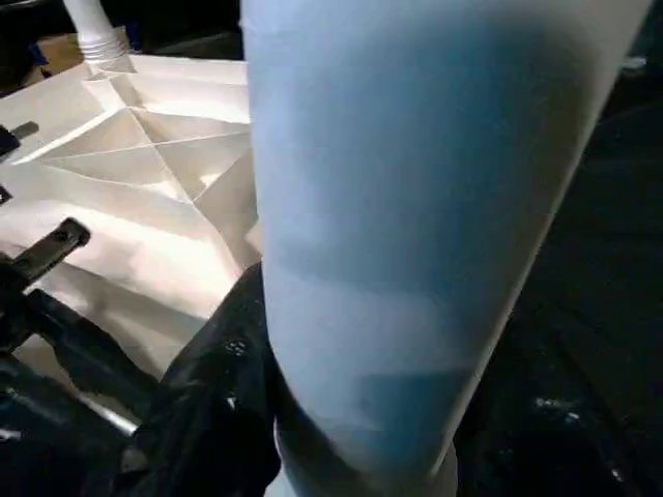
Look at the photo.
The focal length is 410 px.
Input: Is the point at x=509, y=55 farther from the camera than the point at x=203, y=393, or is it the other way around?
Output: the point at x=203, y=393
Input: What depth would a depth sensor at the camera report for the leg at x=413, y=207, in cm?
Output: 5 centimeters
